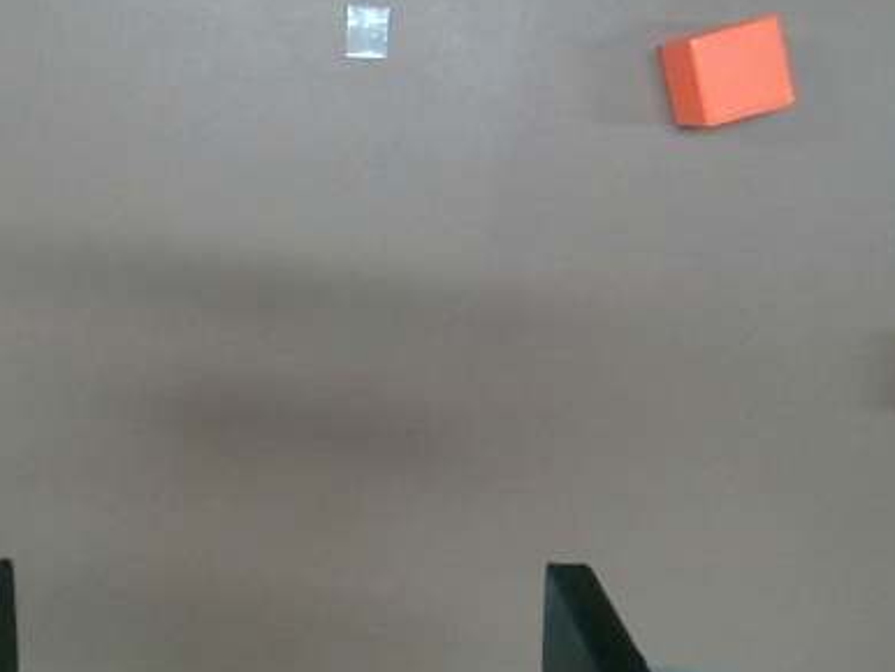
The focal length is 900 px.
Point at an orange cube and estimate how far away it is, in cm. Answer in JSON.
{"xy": [726, 72], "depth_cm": 48.5}
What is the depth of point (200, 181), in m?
0.541
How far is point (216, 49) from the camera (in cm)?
52.9
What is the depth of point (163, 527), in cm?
57.2
